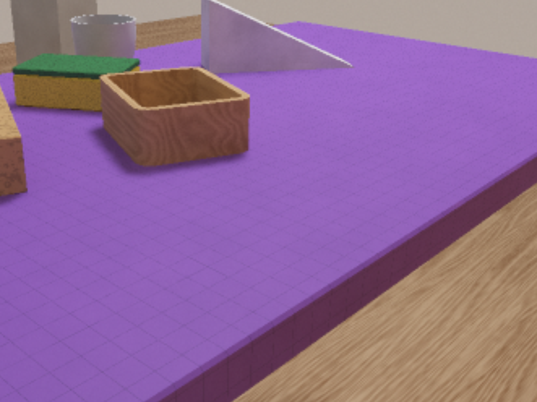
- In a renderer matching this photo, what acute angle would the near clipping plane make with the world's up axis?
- 24 deg
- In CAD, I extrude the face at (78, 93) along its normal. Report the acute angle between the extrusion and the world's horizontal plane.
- 0 deg
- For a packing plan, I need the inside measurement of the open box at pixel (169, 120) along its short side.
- 7.9 centimetres
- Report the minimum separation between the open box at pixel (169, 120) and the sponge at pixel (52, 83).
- 2.2 centimetres
